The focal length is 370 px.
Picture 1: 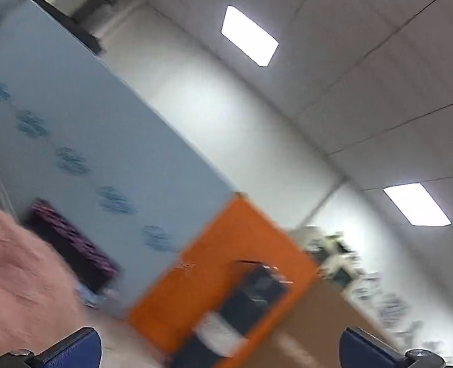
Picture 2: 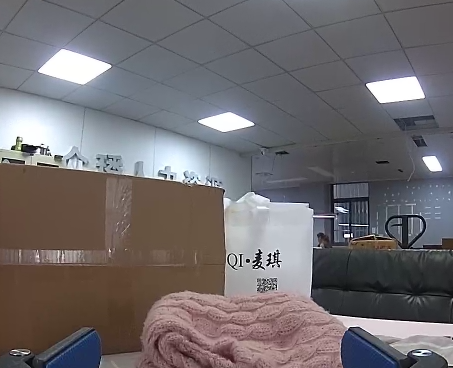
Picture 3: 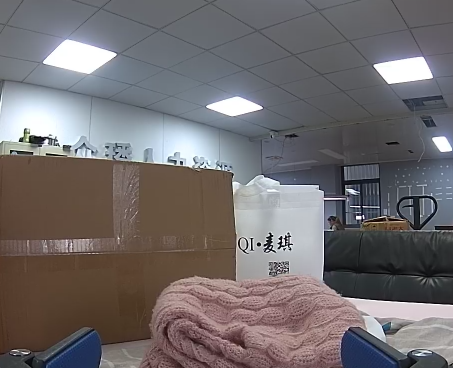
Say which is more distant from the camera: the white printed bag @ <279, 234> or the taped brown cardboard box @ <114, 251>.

The white printed bag.

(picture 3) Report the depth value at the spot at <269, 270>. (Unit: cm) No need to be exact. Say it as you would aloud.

Seventy-five centimetres.

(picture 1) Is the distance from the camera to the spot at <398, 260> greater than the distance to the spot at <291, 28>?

Yes.

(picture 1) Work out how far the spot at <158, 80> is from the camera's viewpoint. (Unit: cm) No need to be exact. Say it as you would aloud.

Four hundred eighteen centimetres.

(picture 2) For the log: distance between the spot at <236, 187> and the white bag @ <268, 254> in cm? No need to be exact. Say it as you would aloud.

Five hundred forty-one centimetres.

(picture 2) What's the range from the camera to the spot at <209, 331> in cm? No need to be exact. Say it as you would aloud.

Thirty-four centimetres.

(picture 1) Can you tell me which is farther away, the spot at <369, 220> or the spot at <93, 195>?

The spot at <369, 220>.

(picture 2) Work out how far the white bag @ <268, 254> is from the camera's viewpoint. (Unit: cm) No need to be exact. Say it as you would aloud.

Seventy-five centimetres.

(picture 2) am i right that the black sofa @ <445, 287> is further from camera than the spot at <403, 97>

No.

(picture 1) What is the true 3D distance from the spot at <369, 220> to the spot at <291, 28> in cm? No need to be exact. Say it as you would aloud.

Two hundred fifty-three centimetres.

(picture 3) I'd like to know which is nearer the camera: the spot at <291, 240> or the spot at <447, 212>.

The spot at <291, 240>.

